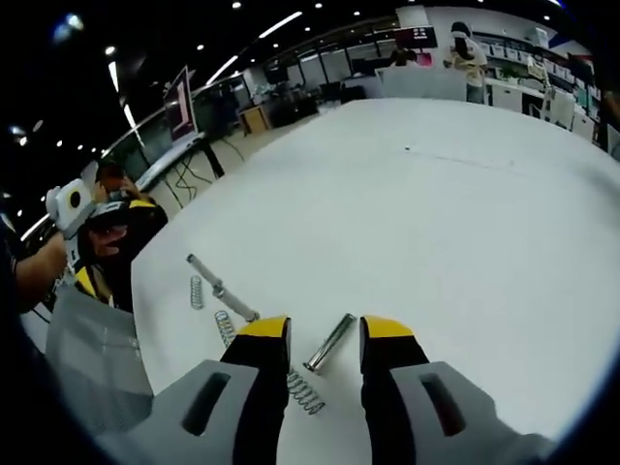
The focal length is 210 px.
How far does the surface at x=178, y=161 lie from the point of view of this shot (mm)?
479 millimetres.
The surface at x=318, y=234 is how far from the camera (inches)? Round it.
10 inches.
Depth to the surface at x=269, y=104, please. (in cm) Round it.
428 centimetres.
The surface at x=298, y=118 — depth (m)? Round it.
4.67 metres.
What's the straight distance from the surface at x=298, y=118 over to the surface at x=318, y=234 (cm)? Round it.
527 centimetres.
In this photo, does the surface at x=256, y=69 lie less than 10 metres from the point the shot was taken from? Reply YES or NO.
YES.
